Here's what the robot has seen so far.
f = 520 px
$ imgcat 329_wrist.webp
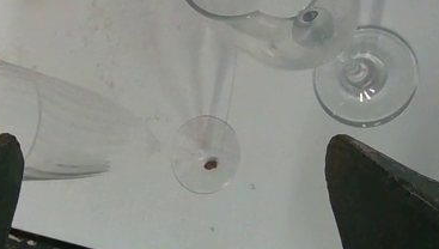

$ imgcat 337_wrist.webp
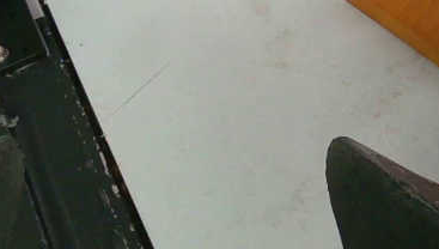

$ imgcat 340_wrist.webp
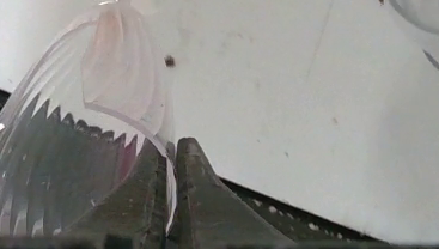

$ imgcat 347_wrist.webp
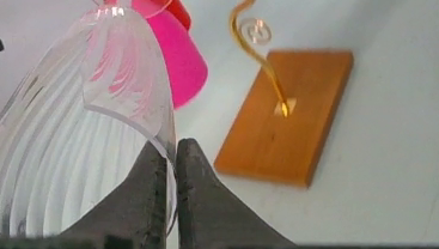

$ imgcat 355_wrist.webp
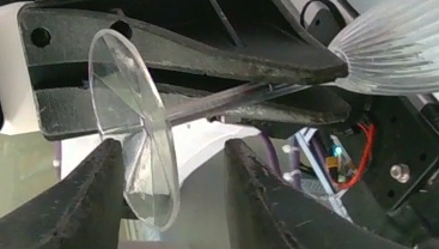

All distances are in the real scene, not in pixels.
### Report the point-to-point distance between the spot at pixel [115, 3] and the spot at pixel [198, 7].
3.4 cm

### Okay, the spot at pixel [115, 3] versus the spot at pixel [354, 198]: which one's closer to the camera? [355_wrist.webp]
the spot at pixel [115, 3]

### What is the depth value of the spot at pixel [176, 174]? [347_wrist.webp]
11.3 cm

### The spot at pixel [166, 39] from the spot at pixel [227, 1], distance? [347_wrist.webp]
48.3 cm

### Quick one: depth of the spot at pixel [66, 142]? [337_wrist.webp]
38.9 cm

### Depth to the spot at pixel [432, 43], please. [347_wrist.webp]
68.3 cm

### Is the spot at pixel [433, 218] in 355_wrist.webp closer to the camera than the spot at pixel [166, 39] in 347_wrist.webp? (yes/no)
yes

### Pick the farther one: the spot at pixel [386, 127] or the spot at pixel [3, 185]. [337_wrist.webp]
the spot at pixel [386, 127]

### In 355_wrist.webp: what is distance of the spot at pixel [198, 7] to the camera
20.6 cm

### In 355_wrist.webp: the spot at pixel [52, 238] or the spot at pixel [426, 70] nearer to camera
the spot at pixel [52, 238]

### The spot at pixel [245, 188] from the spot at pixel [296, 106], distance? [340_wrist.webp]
7.7 cm

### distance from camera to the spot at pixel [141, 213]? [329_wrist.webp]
41.9 cm

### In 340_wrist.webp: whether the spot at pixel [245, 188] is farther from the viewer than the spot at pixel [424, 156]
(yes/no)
yes

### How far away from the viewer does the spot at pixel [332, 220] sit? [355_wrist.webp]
9.0 cm

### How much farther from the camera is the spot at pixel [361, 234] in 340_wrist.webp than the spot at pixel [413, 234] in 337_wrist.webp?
28.4 cm

